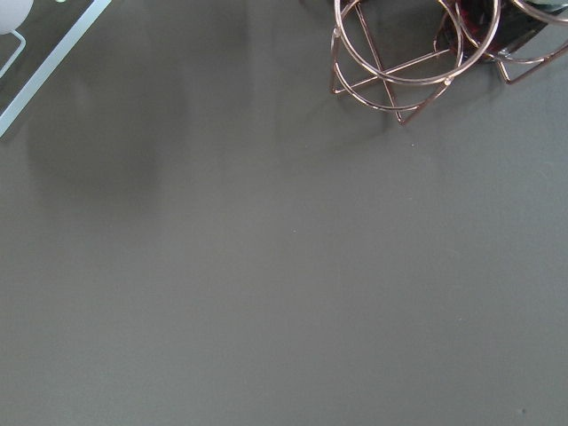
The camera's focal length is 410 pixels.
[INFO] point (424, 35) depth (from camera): 337 millimeters.
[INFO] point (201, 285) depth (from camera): 352 millimeters.
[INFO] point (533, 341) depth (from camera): 333 millimeters.
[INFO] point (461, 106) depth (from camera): 336 millimeters.
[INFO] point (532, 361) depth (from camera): 333 millimeters.
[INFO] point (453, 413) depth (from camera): 338 millimeters.
